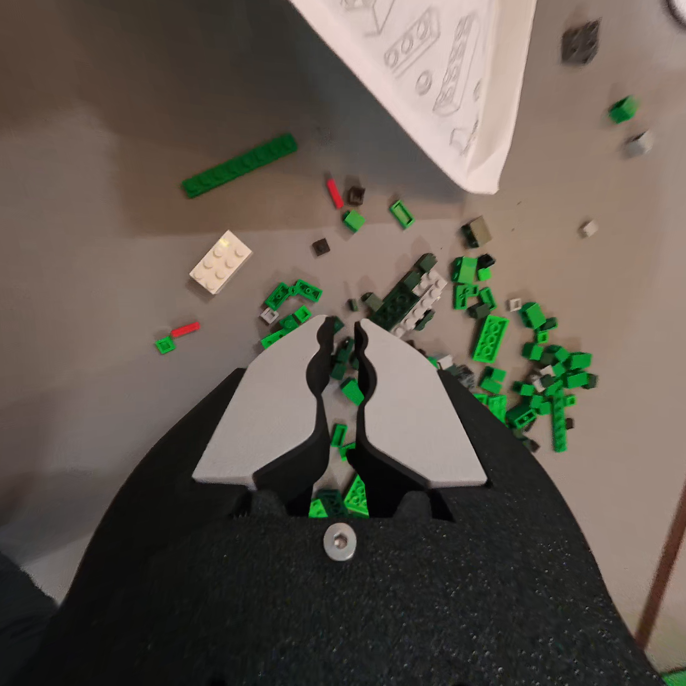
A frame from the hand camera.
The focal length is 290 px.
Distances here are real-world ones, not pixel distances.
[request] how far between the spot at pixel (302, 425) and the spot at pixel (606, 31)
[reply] 28.5 cm
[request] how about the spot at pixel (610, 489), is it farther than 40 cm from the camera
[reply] nope
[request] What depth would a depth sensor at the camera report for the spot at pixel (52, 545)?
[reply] 18.3 cm
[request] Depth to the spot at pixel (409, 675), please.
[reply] 3.7 cm
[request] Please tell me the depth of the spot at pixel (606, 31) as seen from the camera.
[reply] 17.3 cm
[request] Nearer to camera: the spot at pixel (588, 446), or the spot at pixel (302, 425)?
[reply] the spot at pixel (302, 425)
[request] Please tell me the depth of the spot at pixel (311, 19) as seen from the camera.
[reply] 8.5 cm
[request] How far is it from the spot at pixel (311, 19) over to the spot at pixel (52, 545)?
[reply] 30.0 cm
